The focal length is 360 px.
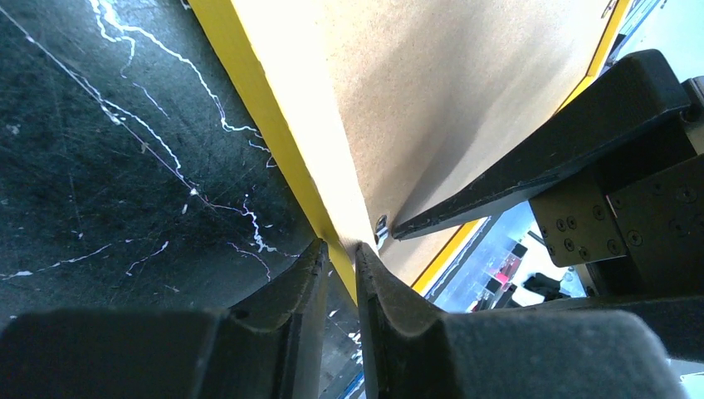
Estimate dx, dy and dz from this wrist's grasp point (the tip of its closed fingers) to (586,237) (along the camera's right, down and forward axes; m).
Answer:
(0.110, -0.002, 0.009)

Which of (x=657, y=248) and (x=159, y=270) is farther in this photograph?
(x=657, y=248)

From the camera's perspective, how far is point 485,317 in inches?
1.31

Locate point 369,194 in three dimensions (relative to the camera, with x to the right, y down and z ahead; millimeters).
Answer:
(10, -3, 153)

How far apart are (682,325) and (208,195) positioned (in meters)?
0.149

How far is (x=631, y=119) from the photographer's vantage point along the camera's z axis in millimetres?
113

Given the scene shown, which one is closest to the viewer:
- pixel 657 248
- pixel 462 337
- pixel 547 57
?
pixel 462 337

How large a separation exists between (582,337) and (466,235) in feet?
0.882

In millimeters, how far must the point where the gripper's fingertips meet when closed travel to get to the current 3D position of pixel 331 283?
50

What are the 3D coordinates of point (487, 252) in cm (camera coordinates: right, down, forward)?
(22.2, 7.6, 55.7)

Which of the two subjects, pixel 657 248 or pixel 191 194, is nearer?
pixel 191 194

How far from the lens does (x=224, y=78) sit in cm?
8.8

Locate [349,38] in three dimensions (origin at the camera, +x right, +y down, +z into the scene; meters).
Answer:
(0.001, -0.045, 0.099)

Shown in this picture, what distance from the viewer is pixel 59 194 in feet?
0.242

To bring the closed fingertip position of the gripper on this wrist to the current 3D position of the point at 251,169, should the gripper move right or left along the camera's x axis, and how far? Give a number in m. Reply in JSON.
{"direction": "left", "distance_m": 0.026}

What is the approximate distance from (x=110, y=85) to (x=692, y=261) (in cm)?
17.5

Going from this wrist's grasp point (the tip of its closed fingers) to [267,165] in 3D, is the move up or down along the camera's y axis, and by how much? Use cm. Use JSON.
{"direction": "up", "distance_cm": 3.0}

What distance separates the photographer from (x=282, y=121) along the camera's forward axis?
3.53 inches

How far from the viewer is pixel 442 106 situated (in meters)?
0.161

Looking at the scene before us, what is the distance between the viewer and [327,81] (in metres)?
0.090

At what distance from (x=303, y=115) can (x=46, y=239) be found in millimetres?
63

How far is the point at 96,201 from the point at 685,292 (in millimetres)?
173

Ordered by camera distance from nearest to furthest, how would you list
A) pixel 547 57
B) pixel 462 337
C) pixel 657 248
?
pixel 462 337, pixel 657 248, pixel 547 57

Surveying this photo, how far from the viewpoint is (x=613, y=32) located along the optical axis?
311 millimetres

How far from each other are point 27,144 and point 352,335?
23.7 cm

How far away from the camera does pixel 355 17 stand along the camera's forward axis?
0.319 ft

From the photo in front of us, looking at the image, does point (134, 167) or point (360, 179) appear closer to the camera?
point (134, 167)
